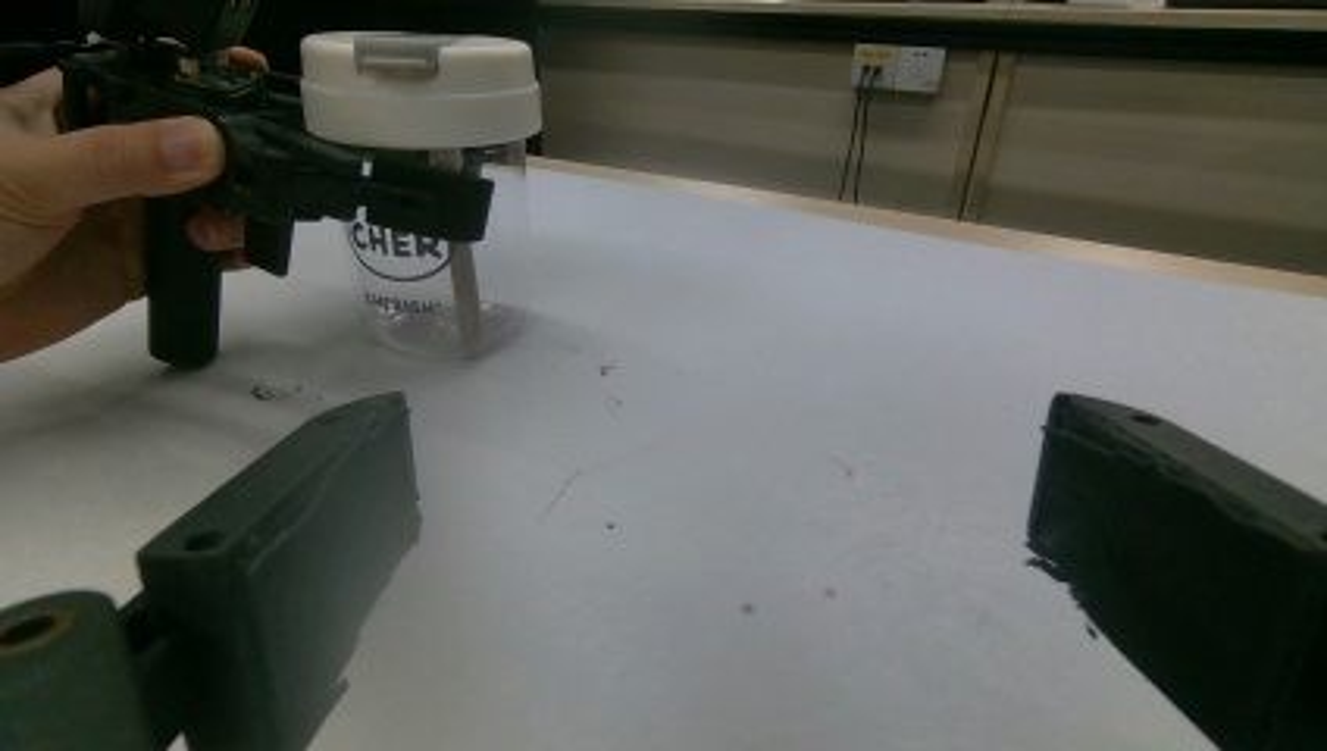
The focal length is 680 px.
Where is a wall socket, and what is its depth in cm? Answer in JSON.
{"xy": [909, 67], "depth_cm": 131.4}
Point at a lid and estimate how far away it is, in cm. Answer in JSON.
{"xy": [402, 89], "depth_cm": 21.7}
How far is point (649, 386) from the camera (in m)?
0.26
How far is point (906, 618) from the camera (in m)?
0.17
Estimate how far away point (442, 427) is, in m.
0.24
